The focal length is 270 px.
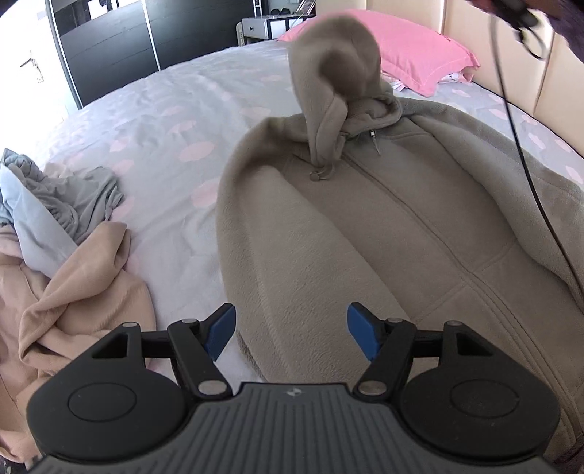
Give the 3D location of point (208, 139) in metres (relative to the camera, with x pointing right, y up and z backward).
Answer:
(-0.177, 0.214, -0.508)

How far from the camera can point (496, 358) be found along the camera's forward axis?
60 millimetres

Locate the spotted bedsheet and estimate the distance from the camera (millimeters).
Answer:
(153, 120), 623 millimeters

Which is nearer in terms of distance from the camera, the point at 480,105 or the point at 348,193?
the point at 348,193

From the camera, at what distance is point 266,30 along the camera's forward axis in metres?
1.309

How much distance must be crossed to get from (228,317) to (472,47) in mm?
1224

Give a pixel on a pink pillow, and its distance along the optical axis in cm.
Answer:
[412, 51], 65.7 cm

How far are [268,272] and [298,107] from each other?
0.500 m

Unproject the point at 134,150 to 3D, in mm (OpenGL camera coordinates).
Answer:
(-369, 216, -522)

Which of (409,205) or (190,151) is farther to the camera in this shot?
(190,151)

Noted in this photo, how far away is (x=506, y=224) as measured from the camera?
0.963ft

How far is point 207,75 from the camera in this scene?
33.42 inches

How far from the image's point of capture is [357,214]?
331 mm

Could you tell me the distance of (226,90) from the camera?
697 millimetres

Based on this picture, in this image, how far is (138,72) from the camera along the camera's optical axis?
1.585 metres

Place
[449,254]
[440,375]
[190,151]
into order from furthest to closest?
1. [190,151]
2. [449,254]
3. [440,375]

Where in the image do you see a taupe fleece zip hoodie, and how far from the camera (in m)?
(383, 226), 0.317 m

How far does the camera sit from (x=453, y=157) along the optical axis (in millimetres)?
368

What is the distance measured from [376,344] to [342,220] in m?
0.240

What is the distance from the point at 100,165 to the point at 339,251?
59.8 cm
